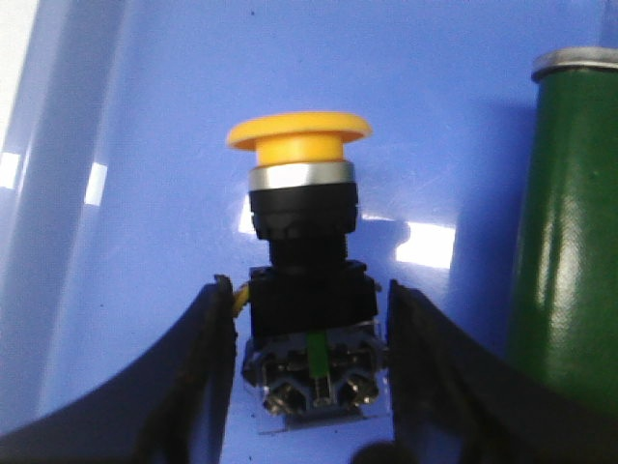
distance from camera to point <192, 140>: 230 mm.
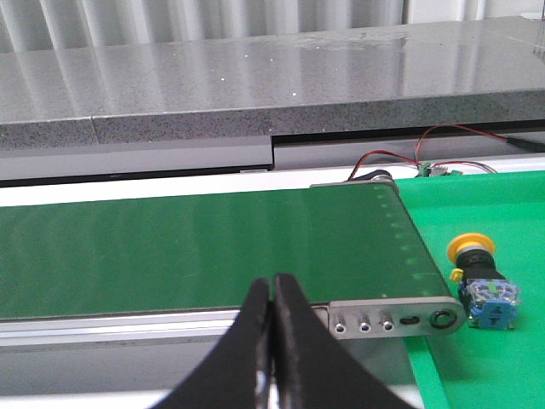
distance from camera to the green conveyor belt near <197, 250>: 312 mm.
